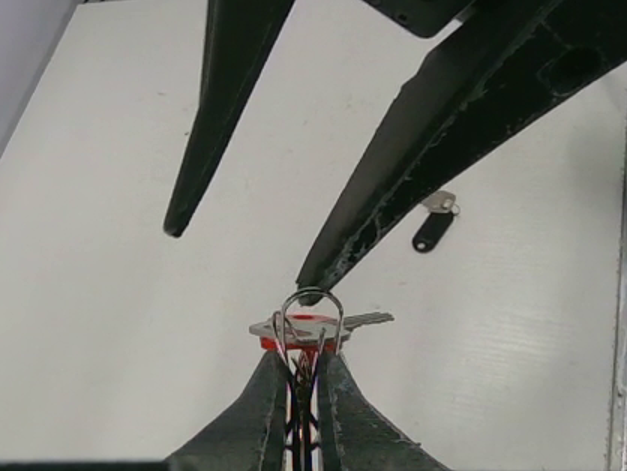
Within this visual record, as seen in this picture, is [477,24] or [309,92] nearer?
[477,24]

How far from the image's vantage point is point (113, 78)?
2.468 ft

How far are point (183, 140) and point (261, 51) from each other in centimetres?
57.1

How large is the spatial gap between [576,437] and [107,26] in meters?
0.745

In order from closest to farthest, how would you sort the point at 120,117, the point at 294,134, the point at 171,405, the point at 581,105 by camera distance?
the point at 171,405, the point at 581,105, the point at 294,134, the point at 120,117

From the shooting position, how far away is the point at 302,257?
21.53 inches

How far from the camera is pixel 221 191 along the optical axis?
2.010 ft

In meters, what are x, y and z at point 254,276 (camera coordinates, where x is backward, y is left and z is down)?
(-0.551, 0.056, 0.039)

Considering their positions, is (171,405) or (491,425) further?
(171,405)

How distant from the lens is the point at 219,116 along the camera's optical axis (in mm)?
121

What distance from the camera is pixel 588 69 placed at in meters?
0.109

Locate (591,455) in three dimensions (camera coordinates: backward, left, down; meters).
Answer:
(-0.401, -0.196, 0.155)

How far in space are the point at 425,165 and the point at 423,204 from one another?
0.422 meters

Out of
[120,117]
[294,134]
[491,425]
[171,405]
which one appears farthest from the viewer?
[120,117]

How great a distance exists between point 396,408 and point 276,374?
1.176ft

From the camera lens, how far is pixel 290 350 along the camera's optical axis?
13.9 cm

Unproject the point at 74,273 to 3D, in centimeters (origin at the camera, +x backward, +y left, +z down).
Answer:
(-61.5, 25.2, 4.0)

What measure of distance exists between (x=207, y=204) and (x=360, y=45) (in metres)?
0.240

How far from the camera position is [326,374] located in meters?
0.120

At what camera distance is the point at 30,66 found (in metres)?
0.809

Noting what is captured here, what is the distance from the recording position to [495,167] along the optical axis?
0.537 m
